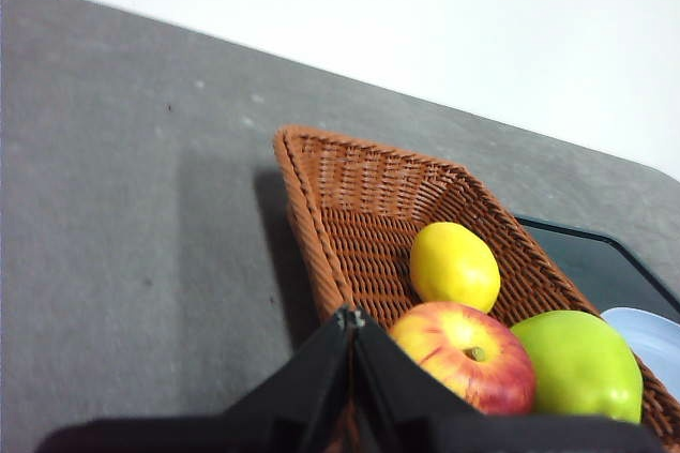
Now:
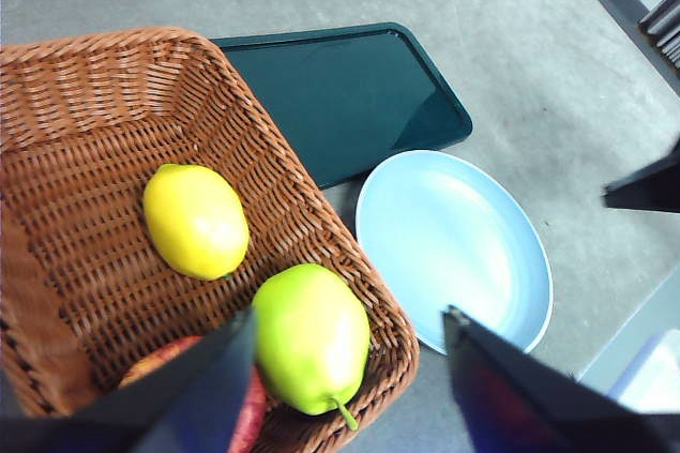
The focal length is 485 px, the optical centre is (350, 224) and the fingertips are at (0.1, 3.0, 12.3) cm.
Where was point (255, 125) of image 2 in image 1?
[505, 225]
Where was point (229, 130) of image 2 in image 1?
[478, 232]
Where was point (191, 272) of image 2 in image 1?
[447, 297]
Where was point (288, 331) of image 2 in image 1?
[560, 338]
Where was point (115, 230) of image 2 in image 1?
[379, 271]
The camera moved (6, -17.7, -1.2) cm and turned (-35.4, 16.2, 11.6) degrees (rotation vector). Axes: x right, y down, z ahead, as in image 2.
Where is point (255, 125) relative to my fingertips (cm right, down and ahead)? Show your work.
Match in image 1: (505, 225)
Lens distortion: small
Corrected for the turn = (505, 225) rotated by (35.4, -16.2, -11.6) degrees = (339, -135)
Shift in y = -135 - 125 = -260 px
Pixels from centre = -135 - 224 = -359 px
Depth = (focal length · move down - pixels from centre · move ahead) / shift = (485 · (-17.7) - (-359) · (-1.2)) / (-260) = (-8584.5 - 430.8) / (-260) = -9015.3 / (-260) = 34.7 cm
Right of the camera = (x - centre x) · depth / focal length = (255 - 350) · 34.7 / 485 = -6.8 cm
Down from the camera = (y - centre y) · depth / focal length = (125 - 224) · 34.7 / 485 = -7.1 cm
Offset = (right, down, depth) - fingertips = (-6.8, -7.1, 34.7) - (0.1, 3.0, 12.3) = (-6.9, -10.1, 22.4) cm
Between the fingers? no
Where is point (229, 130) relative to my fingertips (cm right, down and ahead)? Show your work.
Match in image 1: (478, 232)
Lens distortion: small
Corrected for the turn = (478, 232) rotated by (35.4, -16.2, -11.6) degrees = (310, -121)
Shift in y = -121 - 130 = -251 px
Pixels from centre = -121 - 224 = -345 px
Depth = (focal length · move down - pixels from centre · move ahead) / shift = (485 · (-17.7) - (-345) · (-1.2)) / (-251) = (-8584.5 - 414) / (-251) = -8998.5 / (-251) = 35.9 cm
Right of the camera = (x - centre x) · depth / focal length = (229 - 350) · 35.9 / 485 = -9.0 cm
Down from the camera = (y - centre y) · depth / focal length = (130 - 224) · 35.9 / 485 = -7.0 cm
Offset = (right, down, depth) - fingertips = (-9.0, -7.0, 35.9) - (0.1, 3.0, 12.3) = (-9.1, -10.0, 23.6) cm
Between the fingers? no
